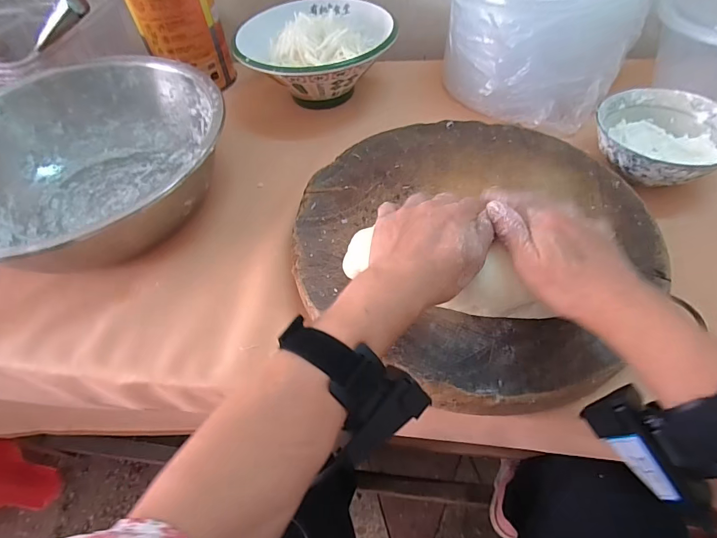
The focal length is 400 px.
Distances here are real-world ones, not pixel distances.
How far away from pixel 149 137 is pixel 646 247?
2.112 ft

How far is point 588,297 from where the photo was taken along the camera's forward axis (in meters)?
0.252

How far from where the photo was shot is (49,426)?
645 mm

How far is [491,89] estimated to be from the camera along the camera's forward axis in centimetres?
53.4

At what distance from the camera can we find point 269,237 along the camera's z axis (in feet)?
1.535

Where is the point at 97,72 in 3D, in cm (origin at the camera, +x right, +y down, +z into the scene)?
(-35.5, -26.6, 53.0)

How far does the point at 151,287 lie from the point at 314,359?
289mm

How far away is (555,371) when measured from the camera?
0.315 meters

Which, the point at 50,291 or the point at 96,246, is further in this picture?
the point at 50,291

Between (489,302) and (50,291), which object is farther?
(50,291)

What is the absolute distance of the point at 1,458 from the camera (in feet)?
2.822

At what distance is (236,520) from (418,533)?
2.800 ft

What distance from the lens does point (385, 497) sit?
3.064ft

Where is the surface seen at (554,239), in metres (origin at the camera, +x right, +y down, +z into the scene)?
(0.133, -0.020, 0.271)

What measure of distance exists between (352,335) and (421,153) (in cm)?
30.7

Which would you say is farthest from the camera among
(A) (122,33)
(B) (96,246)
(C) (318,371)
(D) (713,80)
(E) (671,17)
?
(A) (122,33)

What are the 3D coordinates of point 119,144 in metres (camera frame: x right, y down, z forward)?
(-0.354, -0.184, 0.580)

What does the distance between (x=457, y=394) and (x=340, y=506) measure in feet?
0.747

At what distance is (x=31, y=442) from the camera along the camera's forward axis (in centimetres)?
89.0

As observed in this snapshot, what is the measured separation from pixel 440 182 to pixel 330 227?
0.452 ft

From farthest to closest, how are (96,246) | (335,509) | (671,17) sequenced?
1. (671,17)
2. (335,509)
3. (96,246)

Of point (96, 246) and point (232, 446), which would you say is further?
point (96, 246)

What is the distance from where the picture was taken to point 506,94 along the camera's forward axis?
0.535 metres
